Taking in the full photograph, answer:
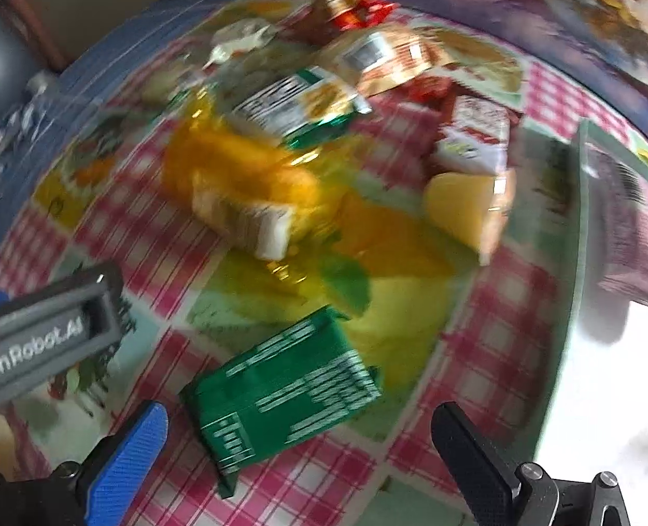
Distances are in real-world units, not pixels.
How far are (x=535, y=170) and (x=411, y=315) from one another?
5.31 inches

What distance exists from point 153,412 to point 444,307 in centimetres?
12.8

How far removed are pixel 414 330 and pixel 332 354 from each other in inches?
1.83

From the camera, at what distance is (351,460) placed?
11.7 centimetres

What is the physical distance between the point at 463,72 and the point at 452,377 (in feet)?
0.761

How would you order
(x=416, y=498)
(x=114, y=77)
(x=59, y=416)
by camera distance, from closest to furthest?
(x=416, y=498) < (x=59, y=416) < (x=114, y=77)

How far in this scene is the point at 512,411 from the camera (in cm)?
11.8

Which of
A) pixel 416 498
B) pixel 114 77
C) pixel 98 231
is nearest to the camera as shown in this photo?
pixel 416 498

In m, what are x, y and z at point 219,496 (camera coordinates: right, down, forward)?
(-0.047, 0.106, 0.111)

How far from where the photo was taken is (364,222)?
16.1cm

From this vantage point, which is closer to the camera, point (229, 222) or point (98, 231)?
point (229, 222)

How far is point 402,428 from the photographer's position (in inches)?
4.75

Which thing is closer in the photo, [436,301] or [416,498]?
[416,498]

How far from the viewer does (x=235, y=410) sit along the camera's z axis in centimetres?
10.6

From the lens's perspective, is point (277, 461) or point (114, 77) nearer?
point (277, 461)

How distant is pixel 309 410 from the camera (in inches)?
4.09

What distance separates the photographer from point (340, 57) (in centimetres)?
17.5

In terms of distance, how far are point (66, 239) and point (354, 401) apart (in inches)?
9.00

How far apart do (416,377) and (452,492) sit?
0.058 meters

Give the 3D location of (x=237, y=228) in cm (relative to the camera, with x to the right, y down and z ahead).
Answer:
(-3.5, -1.5, 12.6)

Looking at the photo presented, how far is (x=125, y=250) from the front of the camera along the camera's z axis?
0.169 metres

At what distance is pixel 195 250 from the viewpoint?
16.4cm

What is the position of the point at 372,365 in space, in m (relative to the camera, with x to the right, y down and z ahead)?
(0.022, 0.044, 0.133)
